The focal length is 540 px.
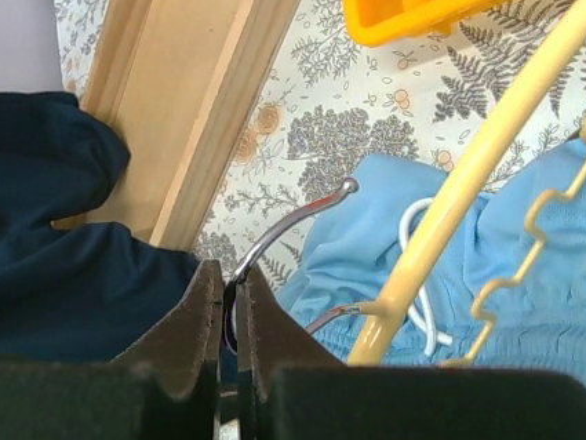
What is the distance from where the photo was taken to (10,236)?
54.1 cm

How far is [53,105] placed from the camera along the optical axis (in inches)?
26.91

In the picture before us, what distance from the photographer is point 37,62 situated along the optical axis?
82.0cm

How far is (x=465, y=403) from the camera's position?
3.5 cm

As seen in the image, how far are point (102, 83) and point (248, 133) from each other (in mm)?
242

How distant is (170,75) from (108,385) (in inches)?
24.26

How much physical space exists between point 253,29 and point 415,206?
216 millimetres

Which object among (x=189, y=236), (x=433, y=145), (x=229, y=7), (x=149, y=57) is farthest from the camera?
(x=149, y=57)

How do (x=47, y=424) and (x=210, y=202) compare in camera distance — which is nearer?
(x=47, y=424)

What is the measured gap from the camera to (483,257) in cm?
34.9

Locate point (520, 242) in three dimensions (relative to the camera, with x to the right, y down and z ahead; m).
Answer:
(0.121, 0.012, 0.302)

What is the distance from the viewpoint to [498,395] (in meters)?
0.035

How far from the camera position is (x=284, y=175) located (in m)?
0.507

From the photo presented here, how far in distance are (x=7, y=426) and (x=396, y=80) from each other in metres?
0.424

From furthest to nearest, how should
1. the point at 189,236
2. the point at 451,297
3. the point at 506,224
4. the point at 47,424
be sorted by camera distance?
1. the point at 189,236
2. the point at 451,297
3. the point at 506,224
4. the point at 47,424

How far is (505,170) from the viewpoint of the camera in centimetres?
37.6

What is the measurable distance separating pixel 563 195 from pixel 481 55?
0.149m

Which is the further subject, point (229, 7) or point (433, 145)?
point (229, 7)

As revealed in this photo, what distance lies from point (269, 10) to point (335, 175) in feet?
0.512

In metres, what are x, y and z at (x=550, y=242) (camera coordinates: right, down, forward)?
(0.127, 0.011, 0.282)

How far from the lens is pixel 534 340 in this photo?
288 mm

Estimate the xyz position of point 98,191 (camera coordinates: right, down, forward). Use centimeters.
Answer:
(-23.9, -3.6, 64.6)

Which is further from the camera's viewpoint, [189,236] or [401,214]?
[189,236]
